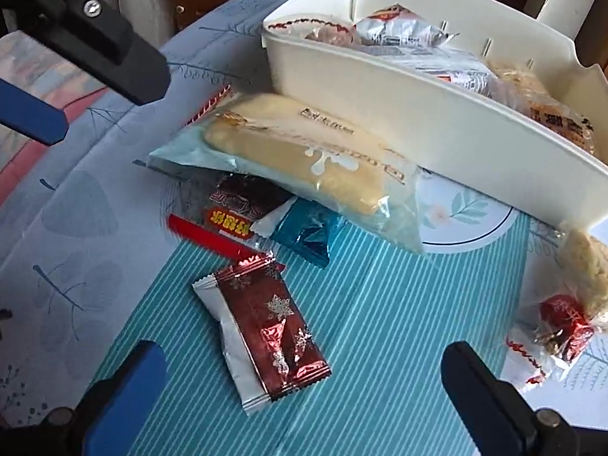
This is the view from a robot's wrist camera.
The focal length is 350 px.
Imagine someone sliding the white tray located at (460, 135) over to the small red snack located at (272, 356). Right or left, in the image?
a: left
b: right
a: left
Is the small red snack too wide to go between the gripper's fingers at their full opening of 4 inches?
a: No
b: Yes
a: No
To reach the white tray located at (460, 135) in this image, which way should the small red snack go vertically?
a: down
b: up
b: up
